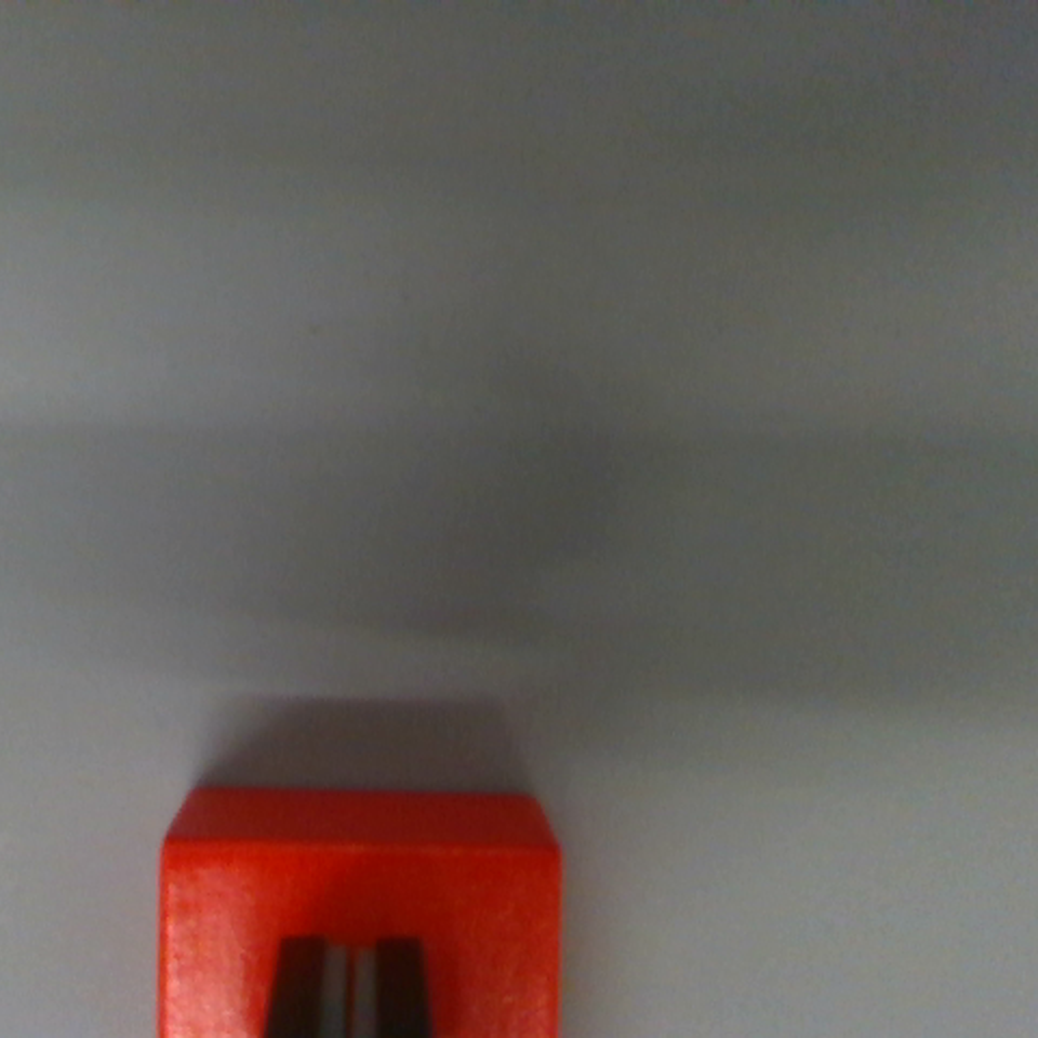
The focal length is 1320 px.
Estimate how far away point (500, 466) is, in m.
0.159
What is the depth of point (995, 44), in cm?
15.3
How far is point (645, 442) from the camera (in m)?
0.158
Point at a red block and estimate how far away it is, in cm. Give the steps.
Position in the image: (455, 870)
Endpoints: (161, 913), (561, 913)
Size in the image = 561 - 161 = 400 px
Actual size ≈ 4.4 cm
Depth = focal length · actual size / size in the image = 1320 · 4.4 / 400 = 14.5 cm
